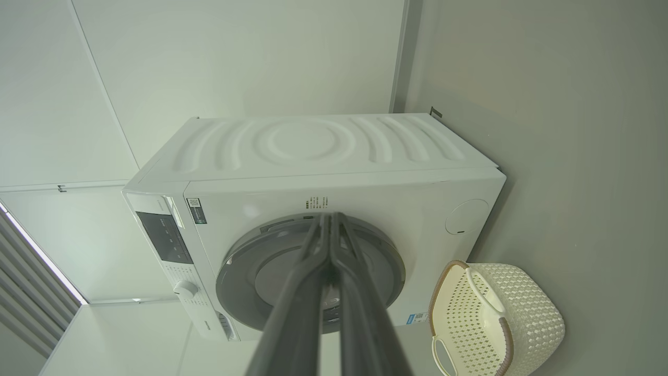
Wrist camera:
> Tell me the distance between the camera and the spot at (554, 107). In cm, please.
43.6 centimeters
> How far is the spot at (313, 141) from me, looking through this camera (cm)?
60.2 centimeters
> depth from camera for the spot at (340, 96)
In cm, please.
106.7 centimeters
